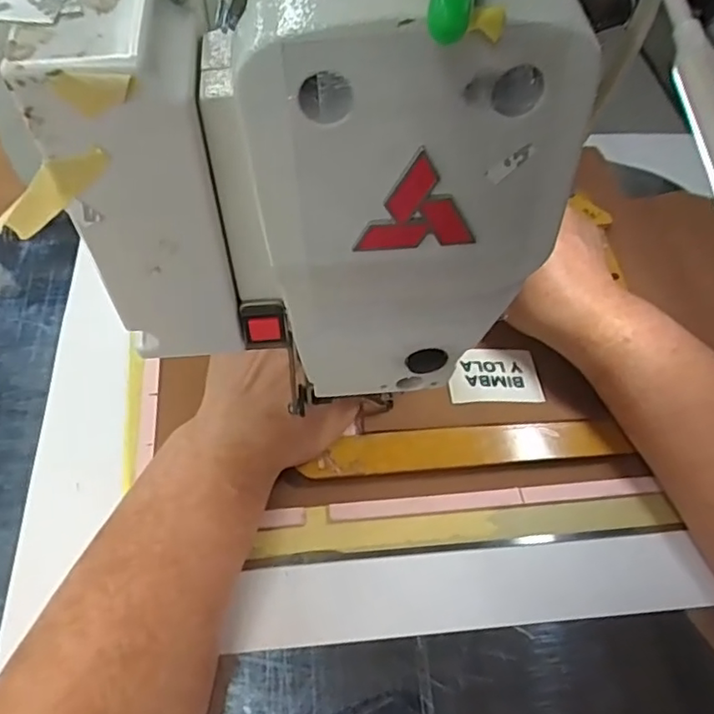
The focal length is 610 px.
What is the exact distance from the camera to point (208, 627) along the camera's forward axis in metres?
0.275

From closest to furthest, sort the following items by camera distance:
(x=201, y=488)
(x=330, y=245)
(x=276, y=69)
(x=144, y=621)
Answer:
(x=276, y=69)
(x=330, y=245)
(x=144, y=621)
(x=201, y=488)

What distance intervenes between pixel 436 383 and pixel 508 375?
0.380 feet

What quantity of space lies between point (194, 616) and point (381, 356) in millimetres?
140

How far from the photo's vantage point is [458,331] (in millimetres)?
253

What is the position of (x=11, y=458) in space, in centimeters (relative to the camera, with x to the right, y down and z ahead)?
(-19.8, 5.8, 35.5)

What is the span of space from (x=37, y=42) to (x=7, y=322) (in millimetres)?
305

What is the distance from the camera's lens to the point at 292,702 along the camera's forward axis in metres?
0.292

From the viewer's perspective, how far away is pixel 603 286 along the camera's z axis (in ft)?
1.181

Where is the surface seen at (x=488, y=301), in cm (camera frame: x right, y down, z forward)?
(5.0, -2.1, 23.2)

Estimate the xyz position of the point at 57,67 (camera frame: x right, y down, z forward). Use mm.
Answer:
(-70, -68, 145)

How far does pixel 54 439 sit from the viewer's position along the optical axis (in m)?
0.360

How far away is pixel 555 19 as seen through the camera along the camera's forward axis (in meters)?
0.146

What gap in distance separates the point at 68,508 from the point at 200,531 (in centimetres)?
10.6

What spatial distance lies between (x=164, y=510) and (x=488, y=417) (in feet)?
0.636

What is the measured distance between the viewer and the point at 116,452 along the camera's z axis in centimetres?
35.7

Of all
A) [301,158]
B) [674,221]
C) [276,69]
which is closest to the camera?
[276,69]

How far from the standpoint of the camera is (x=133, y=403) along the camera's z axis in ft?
1.221

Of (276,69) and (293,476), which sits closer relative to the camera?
(276,69)

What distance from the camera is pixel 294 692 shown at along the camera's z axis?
0.295 meters

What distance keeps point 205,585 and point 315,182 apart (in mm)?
189

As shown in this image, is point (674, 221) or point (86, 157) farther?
point (674, 221)

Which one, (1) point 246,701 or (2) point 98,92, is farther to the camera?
(1) point 246,701
